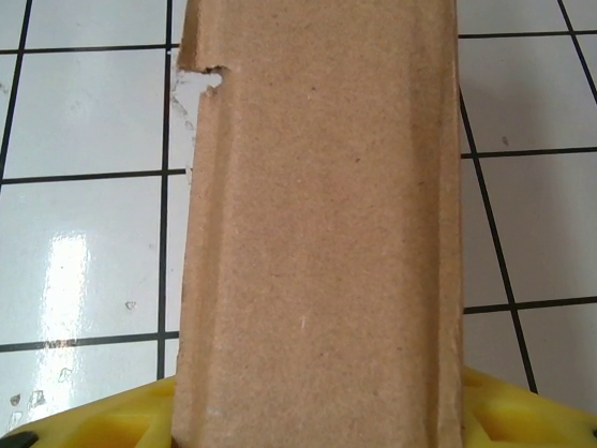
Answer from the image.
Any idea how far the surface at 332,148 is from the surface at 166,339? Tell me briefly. My estimate is 0.192 metres.
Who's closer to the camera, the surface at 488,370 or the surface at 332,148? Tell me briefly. The nearer one is the surface at 332,148.
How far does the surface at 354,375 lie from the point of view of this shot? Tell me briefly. 0.060 metres or so.
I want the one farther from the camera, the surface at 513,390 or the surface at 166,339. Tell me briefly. Probably the surface at 166,339.
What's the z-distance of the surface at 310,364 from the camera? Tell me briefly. 0.061 metres from the camera.
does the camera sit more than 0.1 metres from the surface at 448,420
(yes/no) No.
